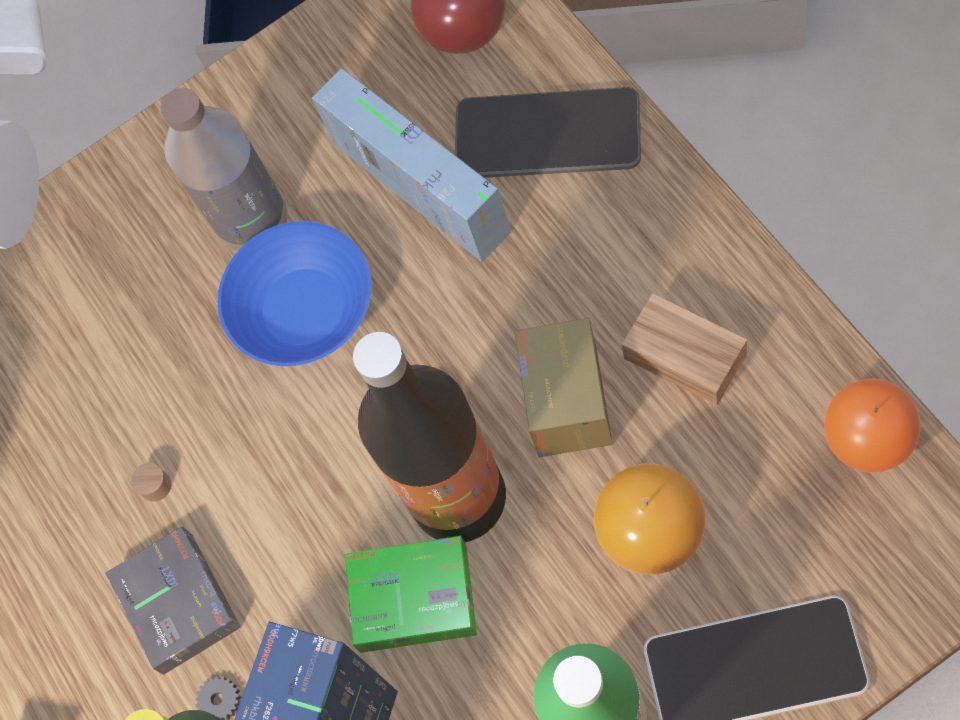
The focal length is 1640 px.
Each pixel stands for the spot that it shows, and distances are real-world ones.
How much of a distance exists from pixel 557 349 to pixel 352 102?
0.272m

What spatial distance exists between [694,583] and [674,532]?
0.072 metres

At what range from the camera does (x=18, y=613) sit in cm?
129.3

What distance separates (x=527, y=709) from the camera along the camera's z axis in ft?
3.954

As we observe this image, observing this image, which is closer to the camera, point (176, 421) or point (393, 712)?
point (393, 712)

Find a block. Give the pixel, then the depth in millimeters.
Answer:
(684,349), 1256 millimeters

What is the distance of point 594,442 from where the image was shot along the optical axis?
1258 millimetres

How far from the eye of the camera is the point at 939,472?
1.223m

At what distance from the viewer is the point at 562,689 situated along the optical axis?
3.359 ft

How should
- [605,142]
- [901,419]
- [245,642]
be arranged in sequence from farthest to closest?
1. [605,142]
2. [245,642]
3. [901,419]

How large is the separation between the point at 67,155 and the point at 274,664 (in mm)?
1622

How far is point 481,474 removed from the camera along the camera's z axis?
3.830 feet

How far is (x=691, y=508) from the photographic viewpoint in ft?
3.861

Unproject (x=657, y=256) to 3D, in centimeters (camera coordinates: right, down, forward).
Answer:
(14.3, -8.4, 132.2)

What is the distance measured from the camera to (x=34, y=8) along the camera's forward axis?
1.180 metres

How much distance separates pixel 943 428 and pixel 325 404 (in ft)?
1.581

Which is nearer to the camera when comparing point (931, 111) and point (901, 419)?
point (901, 419)

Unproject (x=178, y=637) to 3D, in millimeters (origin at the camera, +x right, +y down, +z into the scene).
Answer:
(-228, 210, 1238)

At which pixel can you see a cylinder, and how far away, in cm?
(151,482), 129.5 cm
